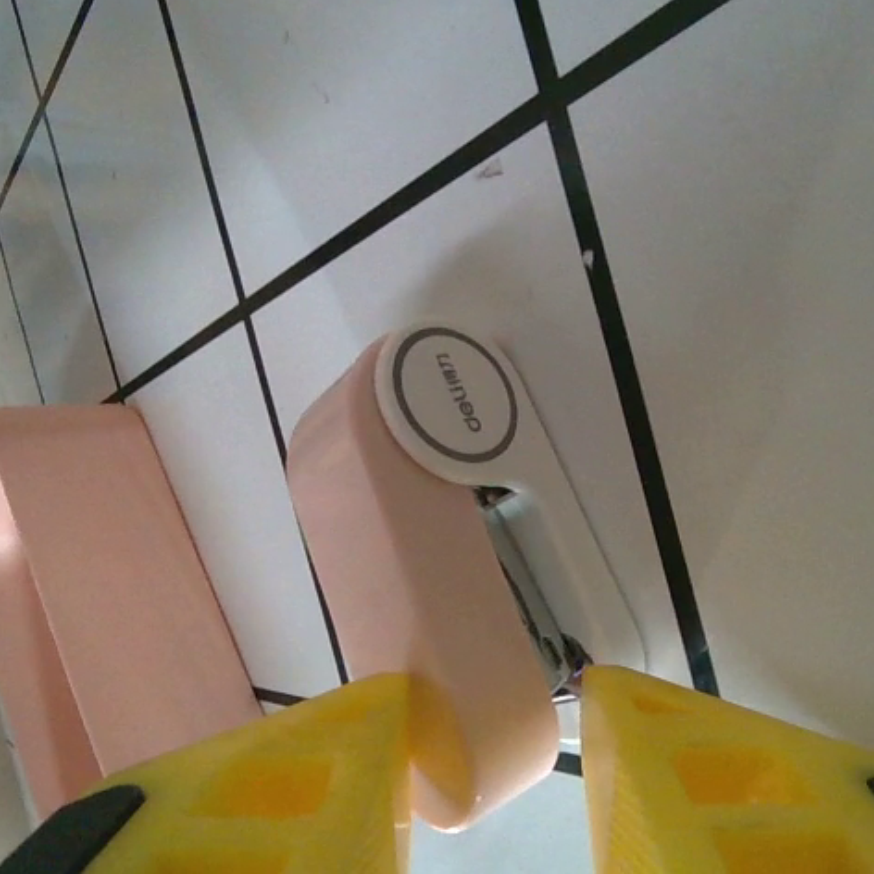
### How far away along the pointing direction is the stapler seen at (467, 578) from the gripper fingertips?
Estimated 10 mm.

